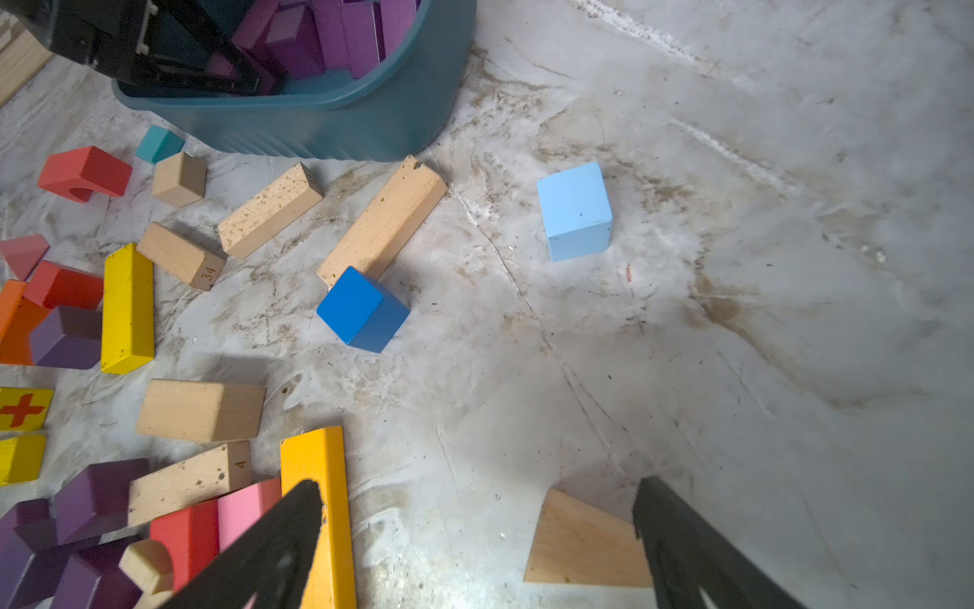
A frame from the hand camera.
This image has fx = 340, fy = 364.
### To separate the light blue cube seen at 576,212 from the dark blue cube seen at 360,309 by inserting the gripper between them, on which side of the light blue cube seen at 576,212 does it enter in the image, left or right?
left

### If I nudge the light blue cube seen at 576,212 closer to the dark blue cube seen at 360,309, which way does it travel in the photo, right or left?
left

